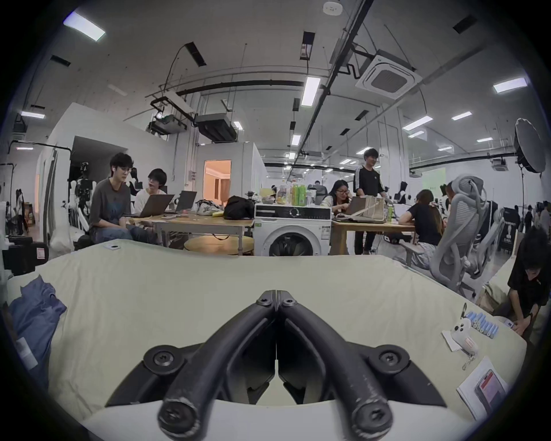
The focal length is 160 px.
Measured from the camera, the spot at <327, 154> is 7.96 meters away.
The segment joining the spot at <259, 239> and the spot at <359, 214> has a length of 0.82 meters.
The distance of the spot at <337, 299> from the spot at <327, 154> is about 8.78 meters.
